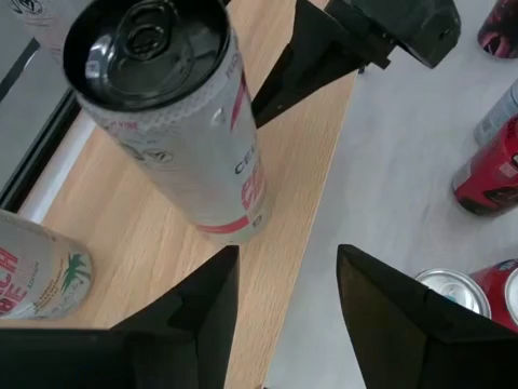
Before grasping the silver lid near column 450, row 282, what lateral and vertical alignment move is needed (metres)? right 0.120 / down 0.075
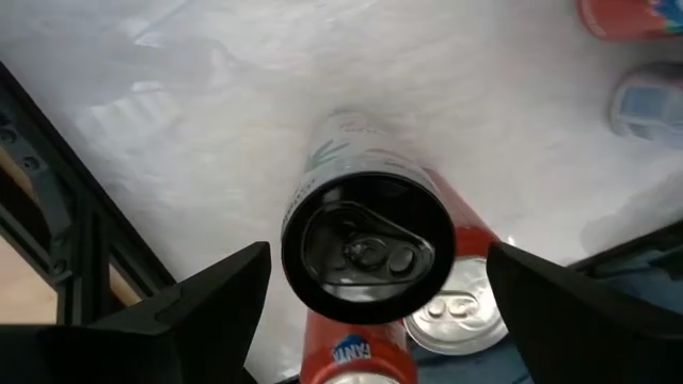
Before grasping the grey canned beverage near column 368, row 235, what lateral and vertical alignment move is needed (metres)? left 0.003 / up 0.008
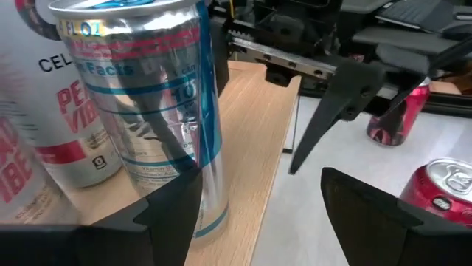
Before grasping the canned beverage near column 46, row 103, what lateral and vertical alignment move is needed (metres)? left 0.124 / up 0.025
